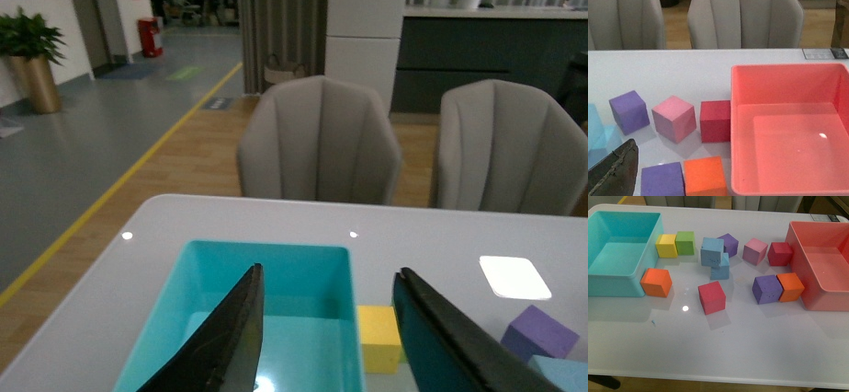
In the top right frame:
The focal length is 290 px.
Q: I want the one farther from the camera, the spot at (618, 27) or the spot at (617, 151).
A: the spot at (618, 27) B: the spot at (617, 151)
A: A: the spot at (618, 27)
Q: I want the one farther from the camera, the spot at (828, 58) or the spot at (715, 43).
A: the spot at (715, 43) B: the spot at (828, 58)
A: A: the spot at (715, 43)
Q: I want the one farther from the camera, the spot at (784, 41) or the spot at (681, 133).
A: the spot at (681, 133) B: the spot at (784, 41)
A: B: the spot at (784, 41)
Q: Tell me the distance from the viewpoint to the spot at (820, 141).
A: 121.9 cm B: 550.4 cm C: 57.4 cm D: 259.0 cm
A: C: 57.4 cm
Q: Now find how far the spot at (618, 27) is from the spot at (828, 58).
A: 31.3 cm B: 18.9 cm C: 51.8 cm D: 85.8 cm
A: D: 85.8 cm
